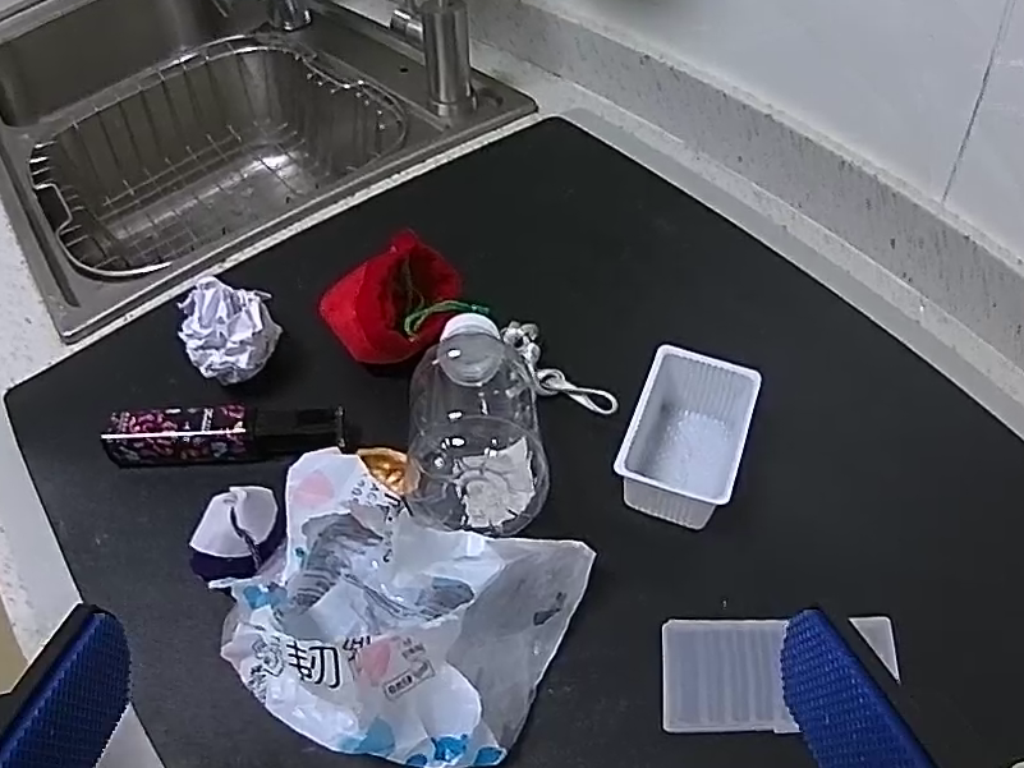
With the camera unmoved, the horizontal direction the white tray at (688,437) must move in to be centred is left.
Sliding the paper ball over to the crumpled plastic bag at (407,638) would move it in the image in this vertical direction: down.
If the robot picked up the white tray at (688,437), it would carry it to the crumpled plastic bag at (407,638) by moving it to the left in the frame.
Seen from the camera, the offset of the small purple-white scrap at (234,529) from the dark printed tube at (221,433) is 19 mm right, 40 mm down and 45 mm back.
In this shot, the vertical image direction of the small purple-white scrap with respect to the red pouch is down.
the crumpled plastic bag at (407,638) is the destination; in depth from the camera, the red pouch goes closer
